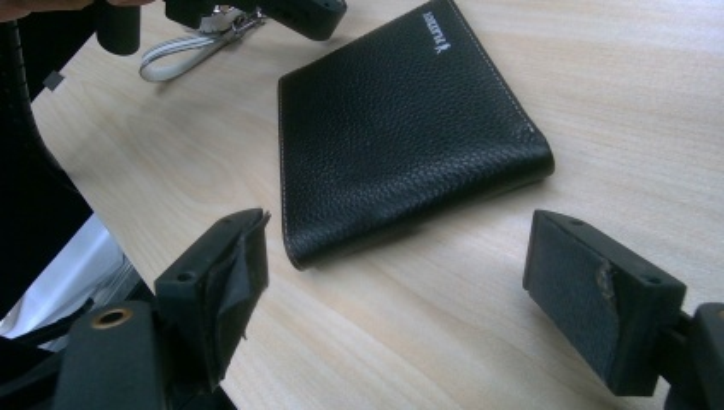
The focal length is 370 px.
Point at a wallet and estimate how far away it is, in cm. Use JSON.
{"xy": [410, 135], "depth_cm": 14.5}
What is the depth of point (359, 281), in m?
0.146
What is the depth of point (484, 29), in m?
0.176
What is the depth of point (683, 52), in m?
0.130
